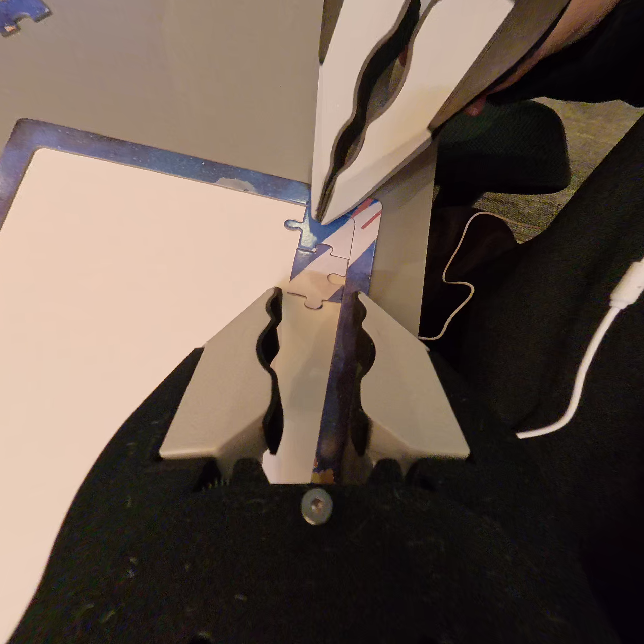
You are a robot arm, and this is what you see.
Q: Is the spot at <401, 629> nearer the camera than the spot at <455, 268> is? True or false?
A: true
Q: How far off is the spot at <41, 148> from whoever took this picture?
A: 15.4 cm
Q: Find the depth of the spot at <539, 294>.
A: 13.8 cm
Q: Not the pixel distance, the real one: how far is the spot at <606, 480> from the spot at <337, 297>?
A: 14.0 cm
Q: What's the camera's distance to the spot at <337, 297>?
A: 15.7 cm
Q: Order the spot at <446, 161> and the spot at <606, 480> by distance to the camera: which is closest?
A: the spot at <606, 480>
